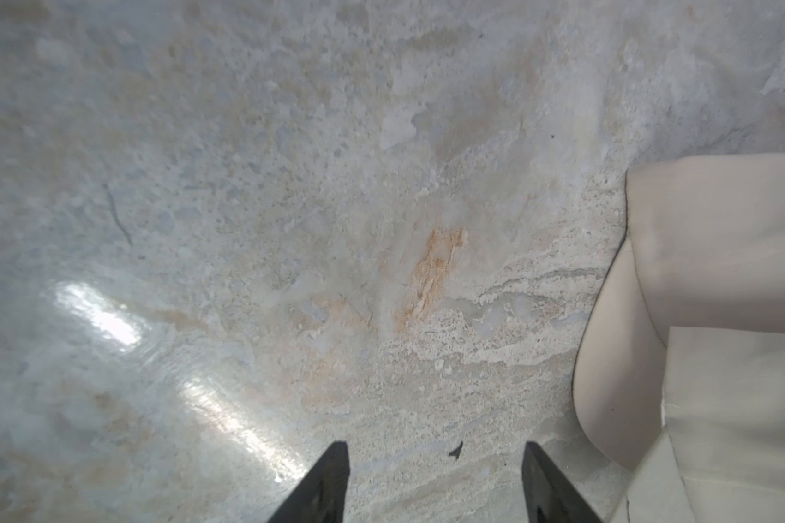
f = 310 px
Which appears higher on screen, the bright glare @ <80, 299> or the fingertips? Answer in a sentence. In the frame, the bright glare @ <80, 299> appears higher than the fingertips.
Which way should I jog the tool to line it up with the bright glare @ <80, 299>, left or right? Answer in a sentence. I'm going with left.
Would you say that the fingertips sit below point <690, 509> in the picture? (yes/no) No.
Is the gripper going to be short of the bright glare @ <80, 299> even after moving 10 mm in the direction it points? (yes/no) yes
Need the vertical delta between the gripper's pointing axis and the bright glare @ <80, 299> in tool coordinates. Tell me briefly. 35 mm up in the wrist view.
